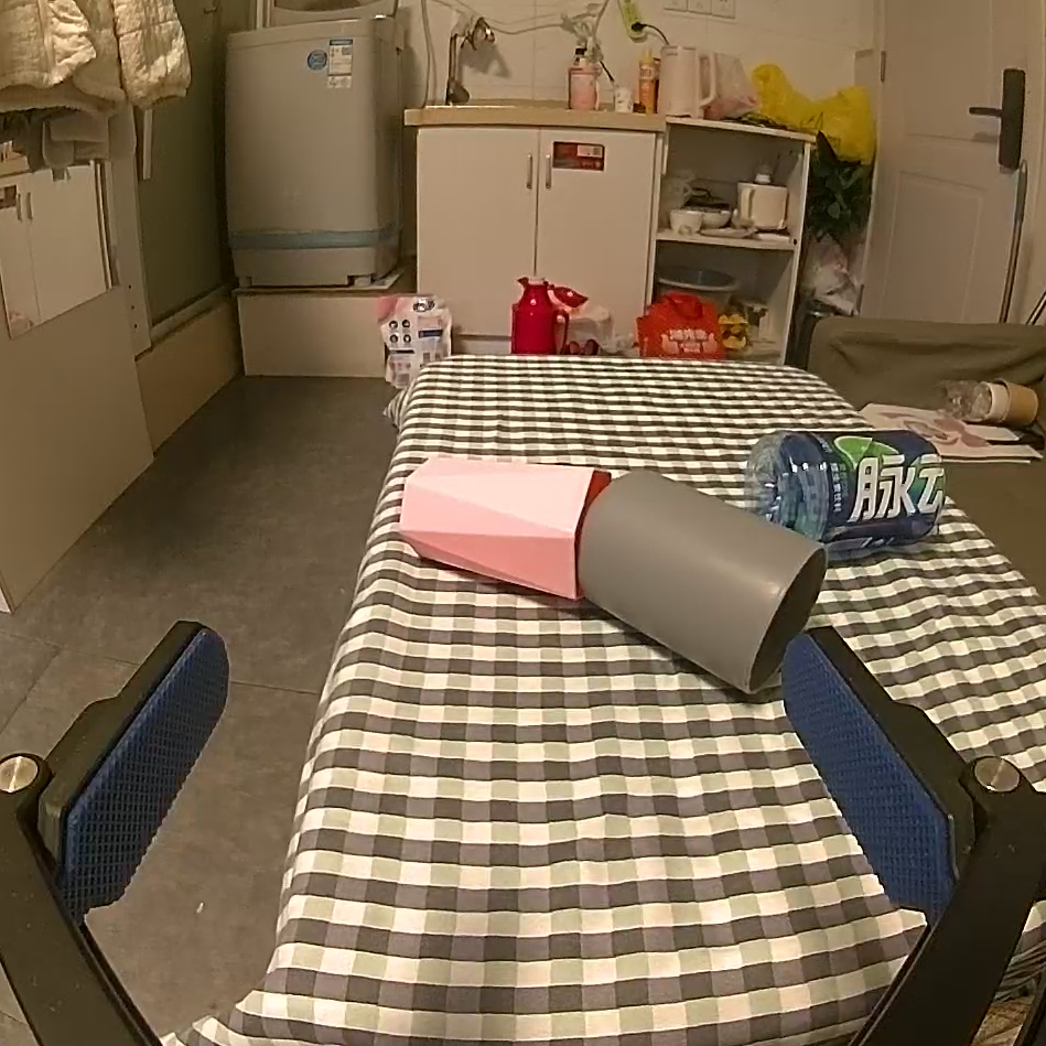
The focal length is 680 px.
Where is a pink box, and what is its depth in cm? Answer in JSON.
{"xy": [482, 516], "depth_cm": 31.6}
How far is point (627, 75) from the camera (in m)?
2.044
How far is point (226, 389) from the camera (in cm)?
191.8
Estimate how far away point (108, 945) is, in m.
0.497
